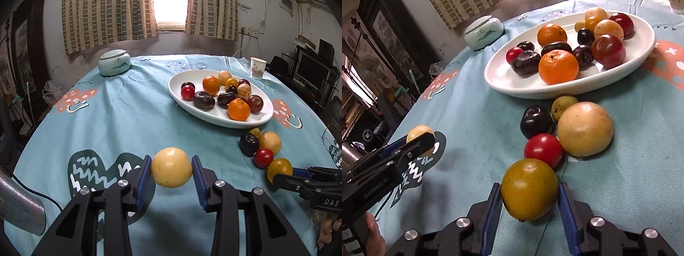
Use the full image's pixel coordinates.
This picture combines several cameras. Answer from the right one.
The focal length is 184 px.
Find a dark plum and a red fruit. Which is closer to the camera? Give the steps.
Dark plum: at (536, 122), depth ≈ 15.9 cm
Red fruit: at (543, 149), depth ≈ 13.7 cm
Comparison: 13.7 < 15.9
Closer: red fruit
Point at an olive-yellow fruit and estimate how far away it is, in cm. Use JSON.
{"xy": [529, 190], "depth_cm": 10.4}
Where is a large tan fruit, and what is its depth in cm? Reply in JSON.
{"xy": [585, 128], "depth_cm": 12.7}
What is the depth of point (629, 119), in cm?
14.3
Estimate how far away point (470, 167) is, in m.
0.199
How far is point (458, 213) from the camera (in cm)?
16.4
